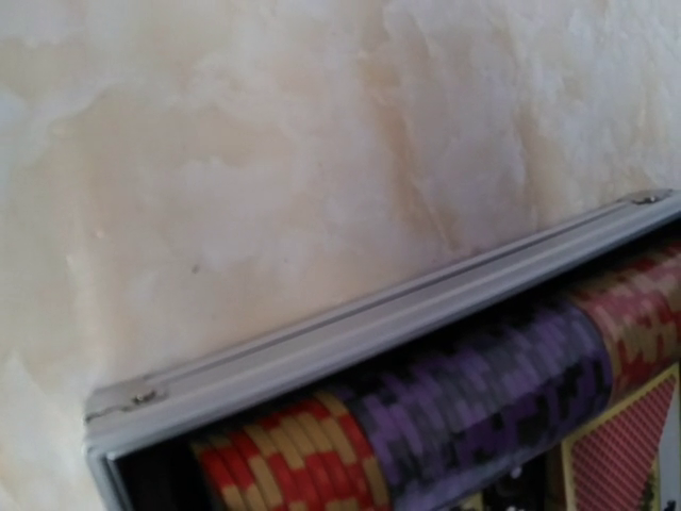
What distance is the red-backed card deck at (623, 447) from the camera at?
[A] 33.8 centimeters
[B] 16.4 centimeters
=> B
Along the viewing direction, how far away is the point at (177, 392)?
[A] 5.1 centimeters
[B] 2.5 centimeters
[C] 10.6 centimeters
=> C
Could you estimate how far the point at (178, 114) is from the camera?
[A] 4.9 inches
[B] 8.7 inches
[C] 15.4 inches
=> A
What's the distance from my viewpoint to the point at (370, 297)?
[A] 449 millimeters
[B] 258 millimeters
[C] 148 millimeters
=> C
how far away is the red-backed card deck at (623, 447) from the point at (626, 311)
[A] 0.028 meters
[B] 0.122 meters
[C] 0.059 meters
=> C
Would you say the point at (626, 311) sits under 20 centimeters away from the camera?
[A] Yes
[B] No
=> A
